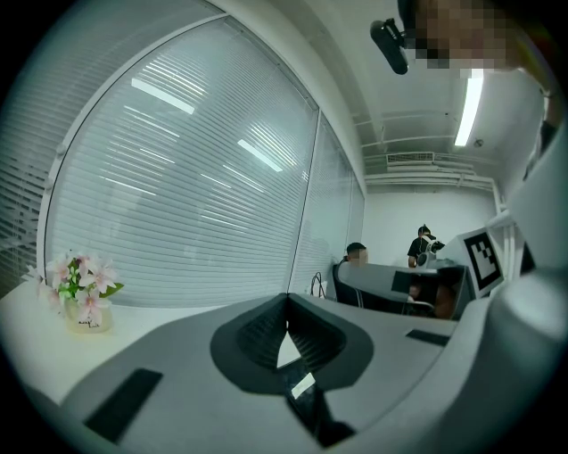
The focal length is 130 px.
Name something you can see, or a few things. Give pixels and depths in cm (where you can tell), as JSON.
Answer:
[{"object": "ceiling lamp", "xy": [468, 105]}, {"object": "blinds", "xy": [176, 195], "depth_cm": 35.6}]

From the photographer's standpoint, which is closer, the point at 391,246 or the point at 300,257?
the point at 300,257

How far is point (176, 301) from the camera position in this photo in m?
0.35

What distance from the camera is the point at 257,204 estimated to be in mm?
606

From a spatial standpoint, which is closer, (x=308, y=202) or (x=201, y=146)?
(x=201, y=146)

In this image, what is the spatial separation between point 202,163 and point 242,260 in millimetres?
420

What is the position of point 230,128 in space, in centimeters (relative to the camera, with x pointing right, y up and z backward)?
(-22.0, 40.4, -45.9)

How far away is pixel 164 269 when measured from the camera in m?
0.34

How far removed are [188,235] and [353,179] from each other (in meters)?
2.14

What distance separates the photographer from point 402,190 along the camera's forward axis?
2285 mm

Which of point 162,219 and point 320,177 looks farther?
point 320,177

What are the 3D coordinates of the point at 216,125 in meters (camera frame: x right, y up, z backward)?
(-0.261, 0.393, -0.412)

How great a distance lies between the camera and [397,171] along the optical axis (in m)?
2.00

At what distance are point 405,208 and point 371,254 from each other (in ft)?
3.96

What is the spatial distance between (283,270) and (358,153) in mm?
2451

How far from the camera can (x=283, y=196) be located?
732 mm

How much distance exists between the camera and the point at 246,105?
1.609 ft

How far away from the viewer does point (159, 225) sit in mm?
323
